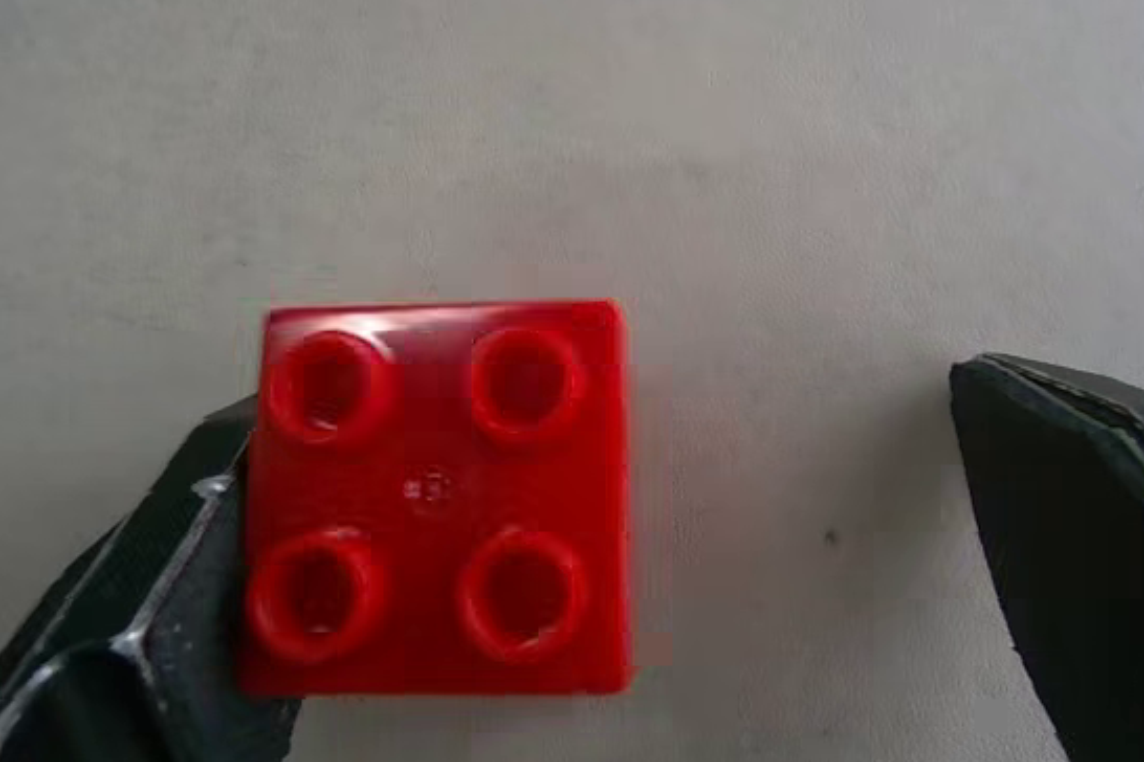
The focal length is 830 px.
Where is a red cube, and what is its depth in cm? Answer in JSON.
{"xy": [441, 474], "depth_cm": 7.2}
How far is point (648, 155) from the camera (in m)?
0.113
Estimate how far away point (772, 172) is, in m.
0.112
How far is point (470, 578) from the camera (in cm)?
6.8
